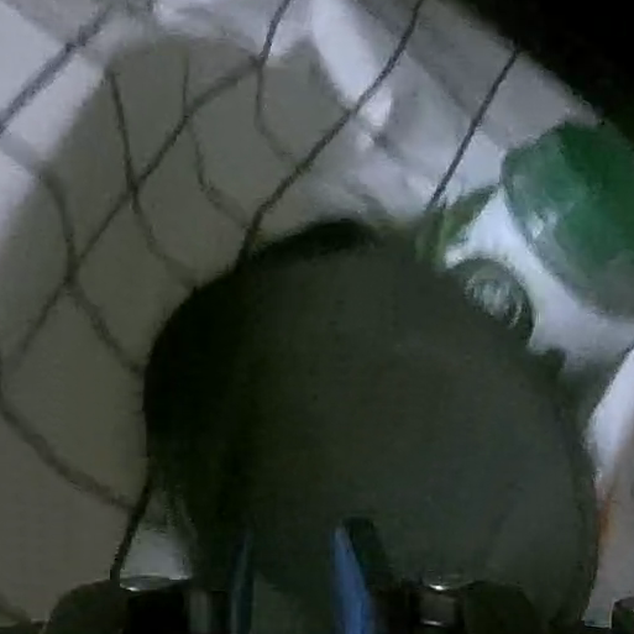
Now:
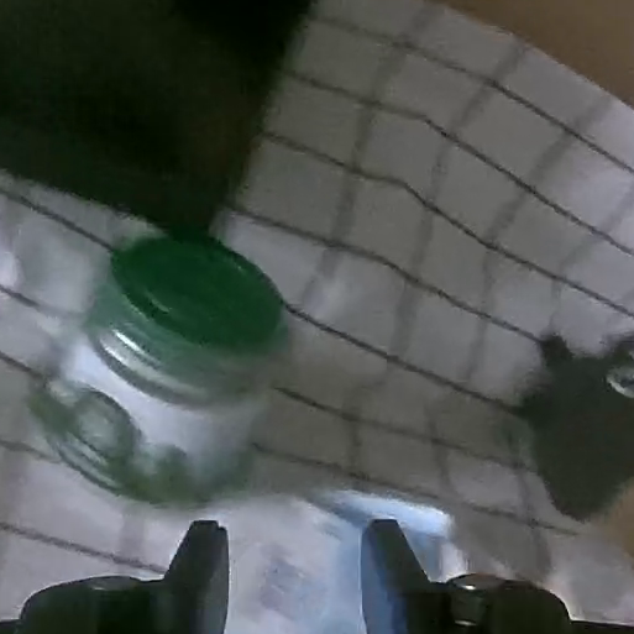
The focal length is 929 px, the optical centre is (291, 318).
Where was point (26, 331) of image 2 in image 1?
[395, 185]
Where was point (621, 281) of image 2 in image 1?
out of view
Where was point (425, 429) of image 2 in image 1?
out of view
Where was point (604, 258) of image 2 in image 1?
out of view
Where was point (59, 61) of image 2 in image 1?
out of view
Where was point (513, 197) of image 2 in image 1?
out of view
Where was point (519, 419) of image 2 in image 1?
out of view
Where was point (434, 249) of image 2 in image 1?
out of view
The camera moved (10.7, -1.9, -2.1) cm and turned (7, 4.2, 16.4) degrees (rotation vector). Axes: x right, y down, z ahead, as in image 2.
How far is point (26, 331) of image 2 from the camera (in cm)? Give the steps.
In image 1: (395, 185)
Lens distortion: too large to triangulate
Depth by eye: about 36.1 cm
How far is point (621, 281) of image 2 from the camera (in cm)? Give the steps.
In image 1: out of view, so can't triangulate
Depth by eye: about 47.8 cm
